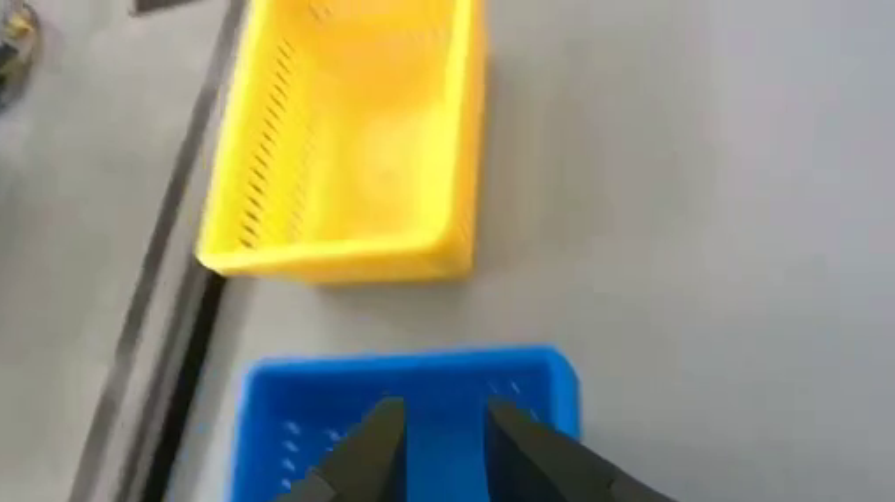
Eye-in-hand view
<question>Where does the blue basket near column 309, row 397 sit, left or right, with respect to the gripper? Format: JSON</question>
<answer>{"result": "left"}</answer>
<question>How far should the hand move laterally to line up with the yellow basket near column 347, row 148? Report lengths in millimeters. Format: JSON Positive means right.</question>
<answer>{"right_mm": -36}</answer>
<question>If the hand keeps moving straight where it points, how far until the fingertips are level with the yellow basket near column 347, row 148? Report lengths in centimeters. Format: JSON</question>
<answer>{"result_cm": 22.5}</answer>
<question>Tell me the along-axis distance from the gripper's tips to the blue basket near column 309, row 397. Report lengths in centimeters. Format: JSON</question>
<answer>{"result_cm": 9.5}</answer>
